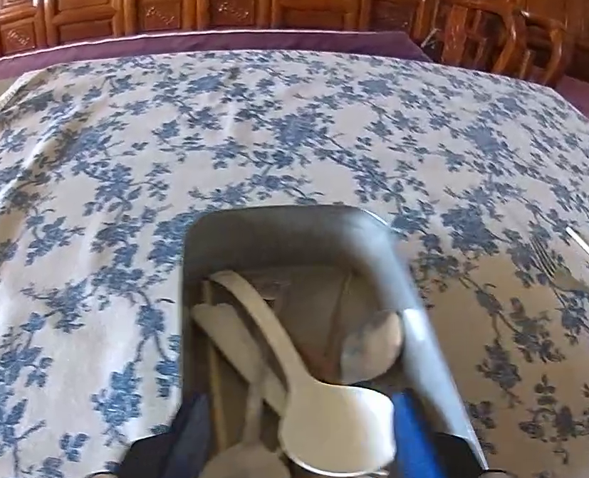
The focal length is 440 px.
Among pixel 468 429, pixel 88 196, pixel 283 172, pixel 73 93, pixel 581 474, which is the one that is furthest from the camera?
pixel 73 93

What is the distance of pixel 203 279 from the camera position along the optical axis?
27.4 cm

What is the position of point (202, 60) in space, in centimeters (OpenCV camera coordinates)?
(-14.0, -27.9, 62.8)

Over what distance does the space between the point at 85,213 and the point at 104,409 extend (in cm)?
18.4

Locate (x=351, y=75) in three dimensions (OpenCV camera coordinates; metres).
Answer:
(0.082, -0.244, 0.613)

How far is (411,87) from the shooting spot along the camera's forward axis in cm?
59.8

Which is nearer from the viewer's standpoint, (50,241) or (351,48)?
(50,241)

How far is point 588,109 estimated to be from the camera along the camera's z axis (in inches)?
37.83

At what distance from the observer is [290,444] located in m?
0.18

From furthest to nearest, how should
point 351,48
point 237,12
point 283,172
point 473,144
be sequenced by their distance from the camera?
1. point 237,12
2. point 351,48
3. point 473,144
4. point 283,172

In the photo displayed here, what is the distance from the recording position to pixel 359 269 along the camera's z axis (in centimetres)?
29.4

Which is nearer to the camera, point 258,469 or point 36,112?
point 258,469

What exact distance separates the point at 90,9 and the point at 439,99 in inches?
43.79

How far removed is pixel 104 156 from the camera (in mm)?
403

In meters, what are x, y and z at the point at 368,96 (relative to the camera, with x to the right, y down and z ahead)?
(0.097, -0.191, 0.555)

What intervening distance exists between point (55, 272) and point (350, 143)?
1.013 ft

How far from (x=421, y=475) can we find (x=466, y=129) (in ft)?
1.68

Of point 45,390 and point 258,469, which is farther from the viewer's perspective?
point 45,390

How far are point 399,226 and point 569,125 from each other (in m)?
0.48

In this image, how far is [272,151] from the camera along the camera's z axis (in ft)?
1.35

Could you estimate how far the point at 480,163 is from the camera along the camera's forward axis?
44.4 centimetres

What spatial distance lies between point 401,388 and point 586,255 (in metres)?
0.26

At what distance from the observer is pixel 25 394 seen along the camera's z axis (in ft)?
0.69
